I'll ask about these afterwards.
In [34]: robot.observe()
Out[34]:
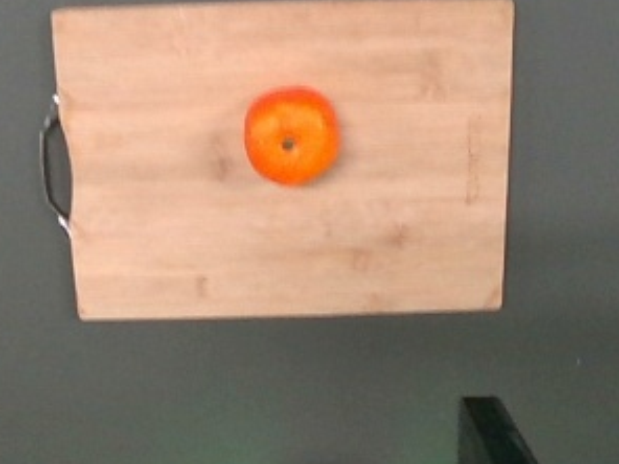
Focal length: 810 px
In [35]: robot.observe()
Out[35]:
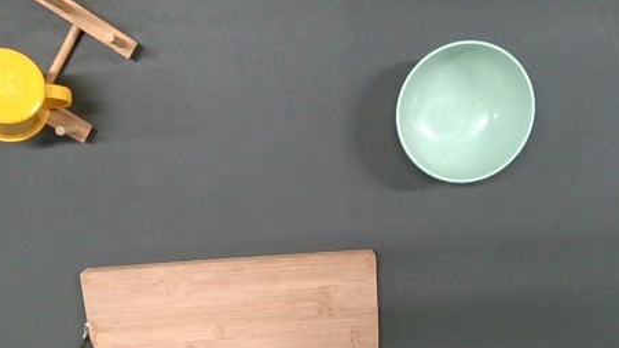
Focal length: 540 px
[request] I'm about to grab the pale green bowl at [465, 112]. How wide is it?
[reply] approx. 134 mm
